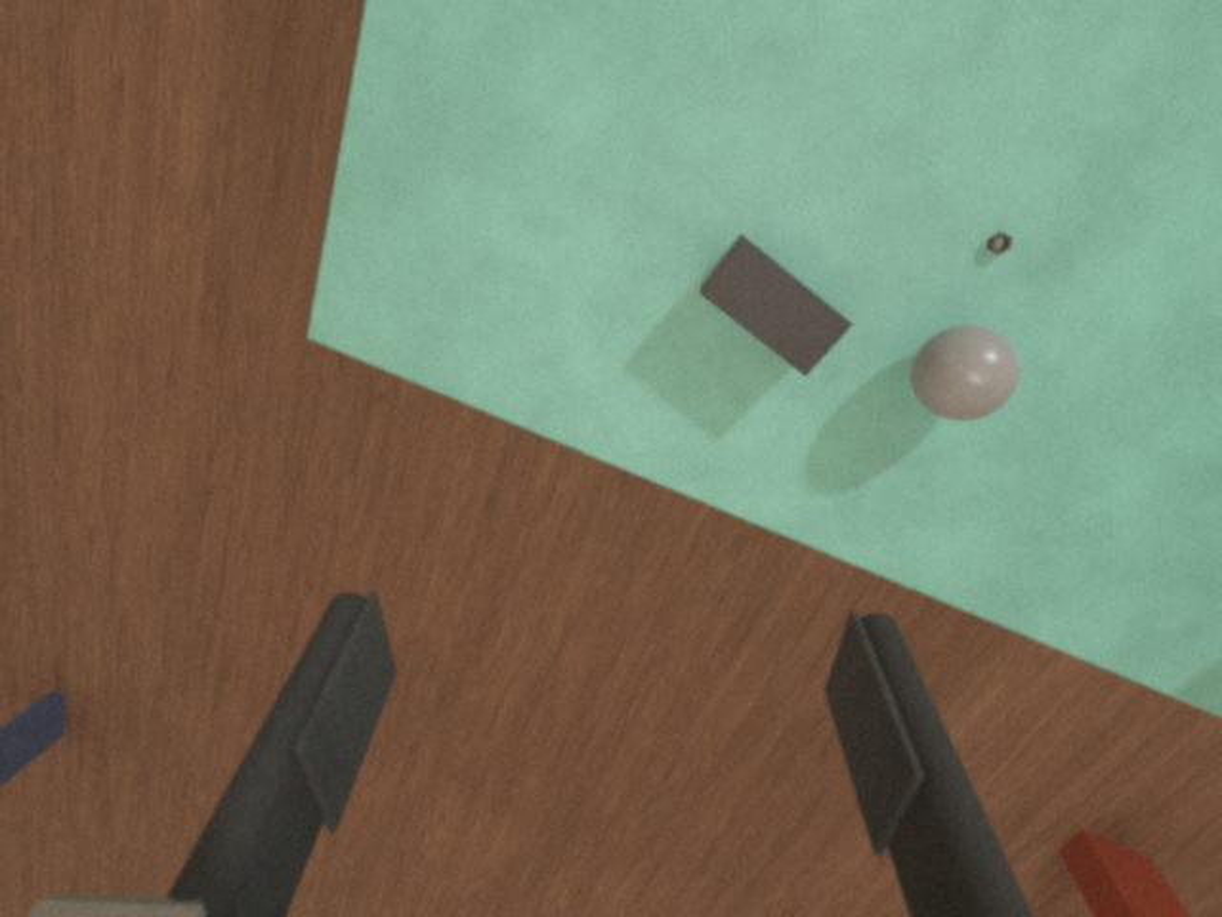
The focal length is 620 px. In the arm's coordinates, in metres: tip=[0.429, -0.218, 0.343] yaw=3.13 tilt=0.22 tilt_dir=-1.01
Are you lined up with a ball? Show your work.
Ball: pixel (965, 373)
Going straight down, the gripper lands at: (680, 337)
Error right in the picture: about 0.142 m
Error up in the picture: about 0.001 m
Picture right, in the arm's axes = (cos(yaw), sin(yaw)) = (cos(3.13), sin(3.13)) = (-1.000, 0.012)
Picture up, in the arm's axes = (-sin(yaw), cos(yaw)) = (-0.012, -1.000)
Move = error right * picture right + error up * picture up = 0.142 * (-1.000, 0.012) + 0.001 * (-0.012, -1.000) = (-0.142, 0.001) m
Target = tip + move = (0.429, -0.218) + (-0.142, 0.001) = (0.287, -0.217) m
Length of the move = sqrt((-0.142)^2 + 0.001^2) = 0.142 m
Lined up (within 0.02 m)? 0.142 >= 0.02, so no
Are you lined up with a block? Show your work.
Block: pixel (774, 306)
Going straight down, the gripper lands at: (680, 337)
Error right in the picture: about 0.048 m
Error up in the picture: about 0.026 m
Picture right, in the arm's axes = (cos(yaw), sin(yaw)) = (cos(3.13), sin(3.13)) = (-1.000, 0.012)
Picture up, in the arm's axes = (-sin(yaw), cos(yaw)) = (-0.012, -1.000)
Move = error right * picture right + error up * picture up = 0.048 * (-1.000, 0.012) + 0.026 * (-0.012, -1.000) = (-0.048, -0.025) m
Target = tip + move = (0.429, -0.218) + (-0.048, -0.025) = (0.381, -0.243) m
Length of the move = sqrt((-0.048)^2 + (-0.025)^2) = 0.054 m
Lined up (within 0.02 m)? 0.054 >= 0.02, so no
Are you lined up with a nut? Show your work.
Nut: pixel (1005, 247)
Going straight down, the gripper lands at: (680, 337)
Error right in the picture: about 0.163 m
Error up in the picture: about 0.058 m
Picture right, in the arm's axes = (cos(yaw), sin(yaw)) = (cos(3.13), sin(3.13)) = (-1.000, 0.012)
Picture up, in the arm's axes = (-sin(yaw), cos(yaw)) = (-0.012, -1.000)
Move = error right * picture right + error up * picture up = 0.163 * (-1.000, 0.012) + 0.058 * (-0.012, -1.000) = (-0.164, -0.056) m
Target = tip + move = (0.429, -0.218) + (-0.164, -0.056) = (0.265, -0.274) m
Length of the move = sqrt((-0.164)^2 + (-0.056)^2) = 0.173 m
Lined up (within 0.02 m)? 0.173 >= 0.02, so no
